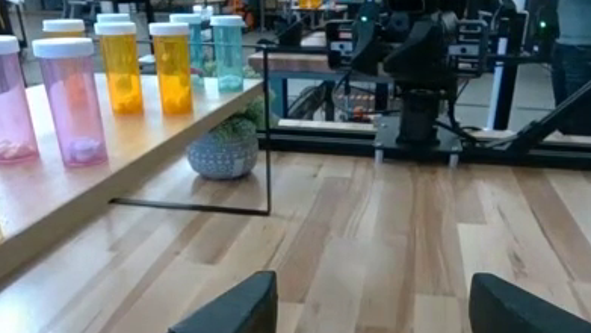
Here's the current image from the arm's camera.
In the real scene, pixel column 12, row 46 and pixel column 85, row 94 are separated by 0.041 metres, point to point.
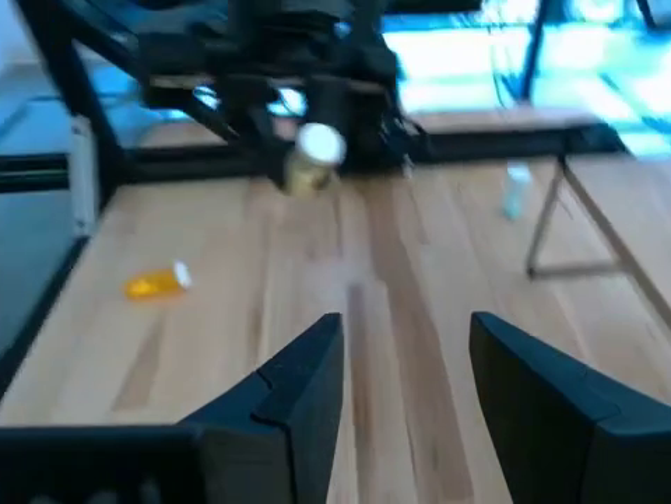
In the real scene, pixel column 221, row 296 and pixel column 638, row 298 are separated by 0.444 metres, point to point.
